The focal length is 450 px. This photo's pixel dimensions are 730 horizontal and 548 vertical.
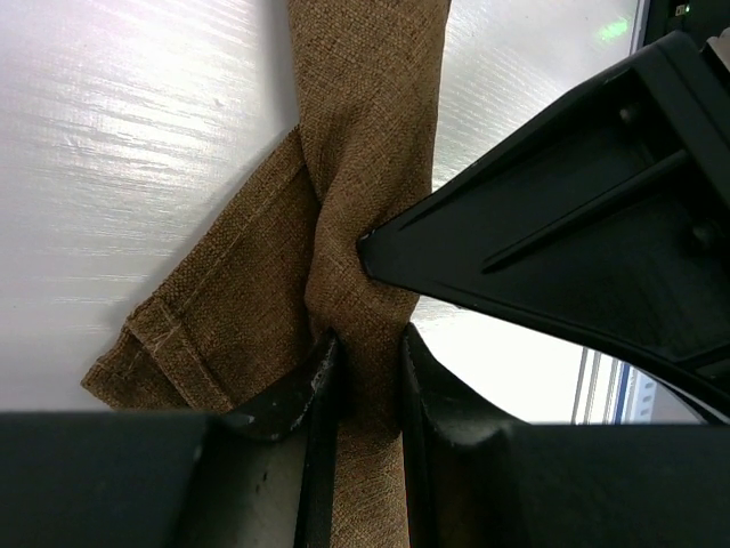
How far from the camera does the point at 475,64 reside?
182mm

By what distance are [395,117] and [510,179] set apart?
4.0cm

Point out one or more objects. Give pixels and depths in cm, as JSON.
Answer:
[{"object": "roll", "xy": [365, 137], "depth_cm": 12.8}]

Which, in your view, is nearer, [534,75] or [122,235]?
[122,235]

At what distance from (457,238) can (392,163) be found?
0.032 m

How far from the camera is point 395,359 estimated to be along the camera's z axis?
0.133 metres

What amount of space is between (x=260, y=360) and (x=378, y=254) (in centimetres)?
4.8

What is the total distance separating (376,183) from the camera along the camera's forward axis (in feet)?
0.422

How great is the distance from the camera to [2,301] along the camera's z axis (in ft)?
0.319

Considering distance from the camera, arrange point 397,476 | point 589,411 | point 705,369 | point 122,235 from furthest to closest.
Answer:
1. point 589,411
2. point 397,476
3. point 122,235
4. point 705,369

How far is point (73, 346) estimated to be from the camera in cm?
10.7

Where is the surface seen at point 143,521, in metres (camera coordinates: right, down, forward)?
(-0.015, 0.016, 0.030)

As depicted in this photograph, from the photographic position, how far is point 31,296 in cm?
10.0

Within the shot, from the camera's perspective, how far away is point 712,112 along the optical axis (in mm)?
88

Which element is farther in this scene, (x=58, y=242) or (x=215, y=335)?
(x=215, y=335)

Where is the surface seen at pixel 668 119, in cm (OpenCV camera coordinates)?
(6.0, -3.2, 9.0)

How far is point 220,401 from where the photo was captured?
0.126 meters

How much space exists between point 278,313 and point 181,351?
29 mm
